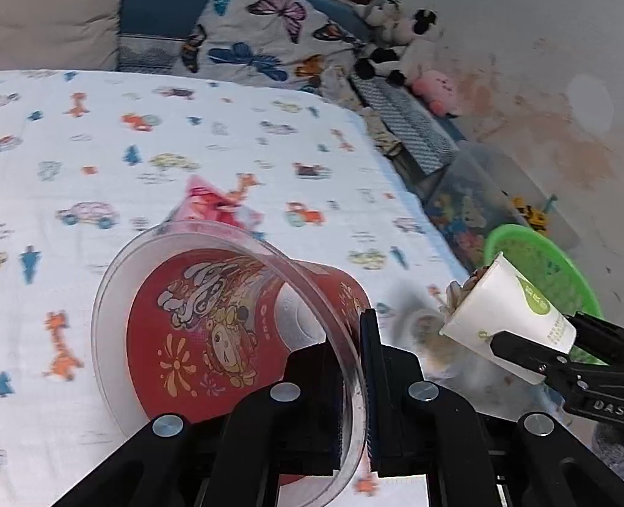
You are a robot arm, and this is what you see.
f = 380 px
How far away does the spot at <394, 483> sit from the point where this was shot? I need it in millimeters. It's roughly 244 millimeters from the lens.
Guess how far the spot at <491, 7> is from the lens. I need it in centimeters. Around 105 centimeters.
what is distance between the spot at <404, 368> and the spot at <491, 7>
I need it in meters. roughly 1.48 meters
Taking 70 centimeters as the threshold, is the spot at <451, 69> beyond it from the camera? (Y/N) Y
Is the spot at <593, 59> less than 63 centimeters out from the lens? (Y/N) N
